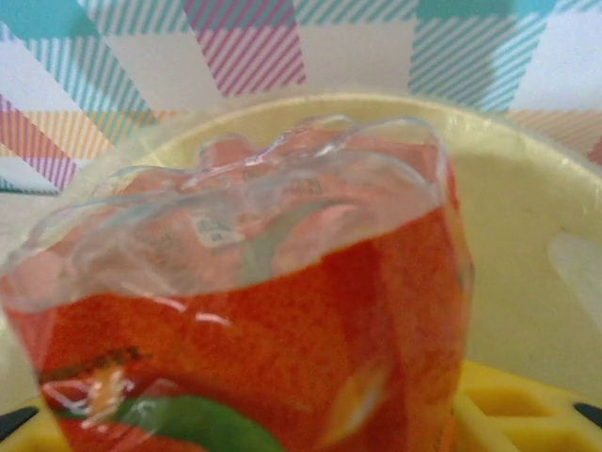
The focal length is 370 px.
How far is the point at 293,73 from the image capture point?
12.72 inches

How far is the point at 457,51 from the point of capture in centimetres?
27.9

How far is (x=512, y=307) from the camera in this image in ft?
0.696

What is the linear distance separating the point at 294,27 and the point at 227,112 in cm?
14.1

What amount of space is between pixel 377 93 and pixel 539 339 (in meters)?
0.155

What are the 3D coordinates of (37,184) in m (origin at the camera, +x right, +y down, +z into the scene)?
(-0.420, -0.070, 0.592)

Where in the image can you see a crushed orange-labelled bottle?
(283, 311)

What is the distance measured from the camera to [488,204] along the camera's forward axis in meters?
0.192

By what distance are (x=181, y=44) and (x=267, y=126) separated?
181 mm

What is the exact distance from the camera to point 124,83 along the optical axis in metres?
0.365

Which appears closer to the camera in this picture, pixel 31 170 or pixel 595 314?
pixel 595 314

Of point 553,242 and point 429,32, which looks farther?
point 429,32

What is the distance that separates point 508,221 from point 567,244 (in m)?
0.030

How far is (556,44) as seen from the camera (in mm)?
263

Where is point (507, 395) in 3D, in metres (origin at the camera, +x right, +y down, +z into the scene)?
(0.039, 0.031, 0.068)

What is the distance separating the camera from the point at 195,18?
11.39 inches

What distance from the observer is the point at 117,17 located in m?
0.299

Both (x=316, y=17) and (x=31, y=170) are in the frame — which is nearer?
(x=316, y=17)
